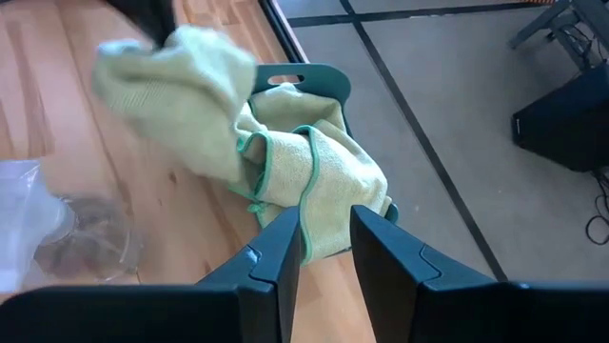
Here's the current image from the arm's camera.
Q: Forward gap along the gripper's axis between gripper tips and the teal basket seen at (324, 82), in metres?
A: ~0.42 m
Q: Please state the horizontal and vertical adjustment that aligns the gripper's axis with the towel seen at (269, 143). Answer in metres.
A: left 0.05 m, then down 0.03 m
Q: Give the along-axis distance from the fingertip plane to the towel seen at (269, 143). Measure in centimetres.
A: ~21 cm
